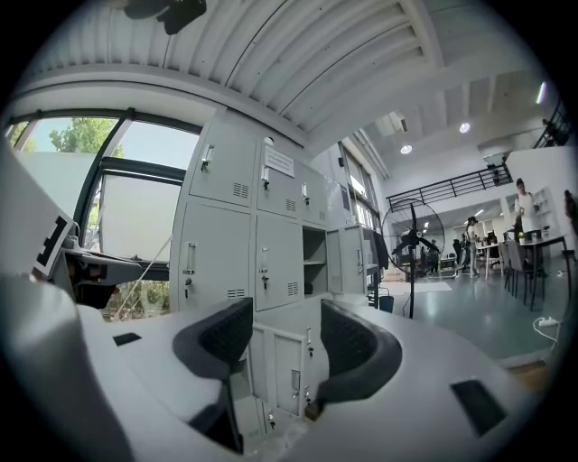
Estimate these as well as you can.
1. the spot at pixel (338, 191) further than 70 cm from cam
Yes
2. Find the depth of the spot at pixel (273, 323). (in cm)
I'd estimate 55 cm.
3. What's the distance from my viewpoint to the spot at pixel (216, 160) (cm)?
It's 51 cm away.
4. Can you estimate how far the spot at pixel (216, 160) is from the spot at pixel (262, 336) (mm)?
I'd say 735 mm.
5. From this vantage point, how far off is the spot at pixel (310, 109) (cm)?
130 cm from the camera.
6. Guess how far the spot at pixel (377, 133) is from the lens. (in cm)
Roughly 353 cm from the viewpoint.
